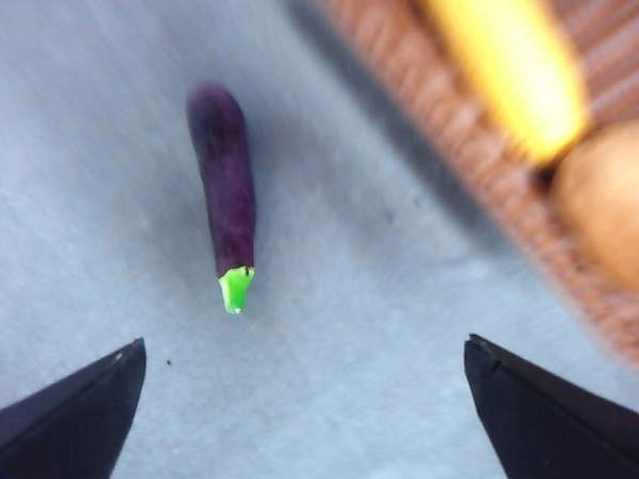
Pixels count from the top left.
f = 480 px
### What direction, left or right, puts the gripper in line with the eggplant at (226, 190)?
left

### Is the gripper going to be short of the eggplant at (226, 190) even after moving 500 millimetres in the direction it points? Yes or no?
no

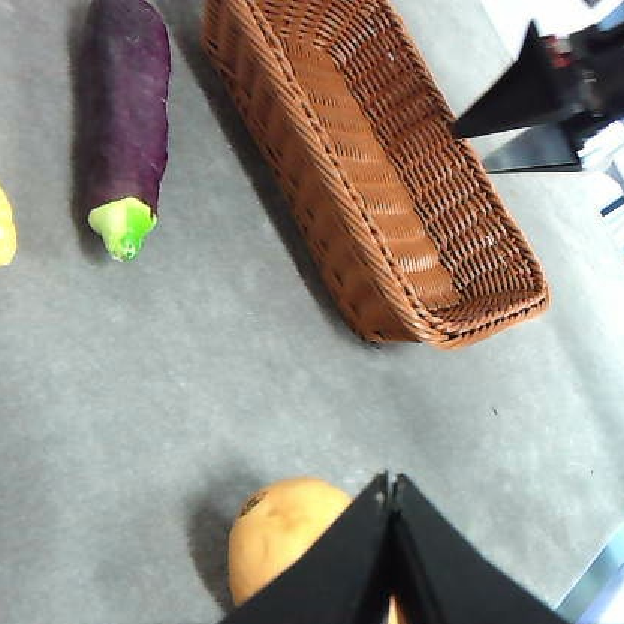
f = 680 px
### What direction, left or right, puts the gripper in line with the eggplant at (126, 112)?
left

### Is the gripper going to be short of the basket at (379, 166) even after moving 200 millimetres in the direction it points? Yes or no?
yes

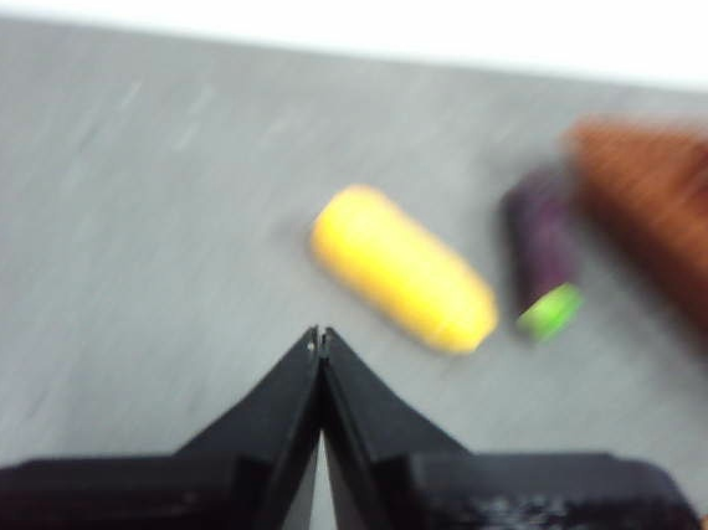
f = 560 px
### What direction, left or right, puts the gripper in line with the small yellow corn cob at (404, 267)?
right

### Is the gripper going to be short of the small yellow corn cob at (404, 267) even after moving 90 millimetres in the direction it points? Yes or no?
yes

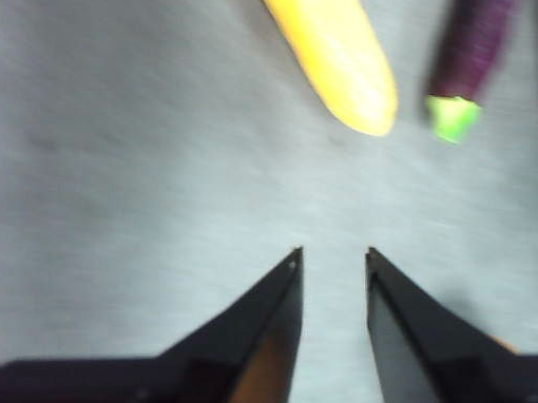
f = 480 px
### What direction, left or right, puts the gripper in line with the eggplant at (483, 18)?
right

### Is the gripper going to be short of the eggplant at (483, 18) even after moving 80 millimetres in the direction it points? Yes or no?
yes

